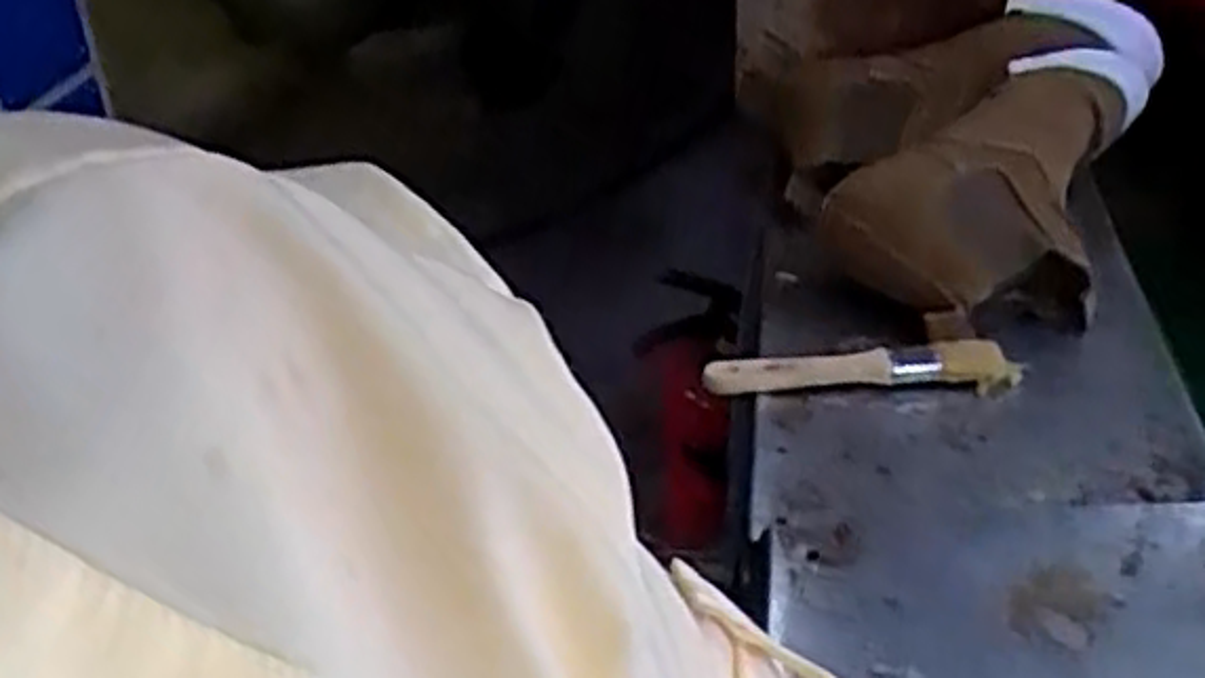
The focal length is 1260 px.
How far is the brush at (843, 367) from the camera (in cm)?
70.8
